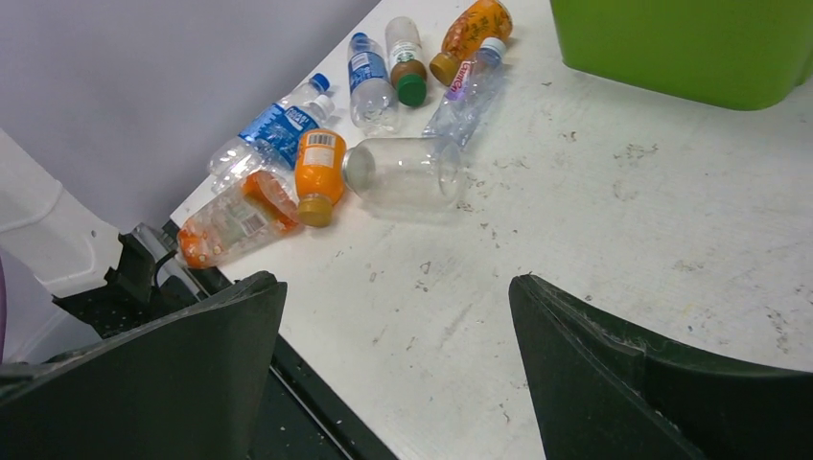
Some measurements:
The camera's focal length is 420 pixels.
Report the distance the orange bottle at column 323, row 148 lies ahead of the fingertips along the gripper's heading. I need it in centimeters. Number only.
32.3

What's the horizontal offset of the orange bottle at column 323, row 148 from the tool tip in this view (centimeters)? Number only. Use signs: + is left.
9.4

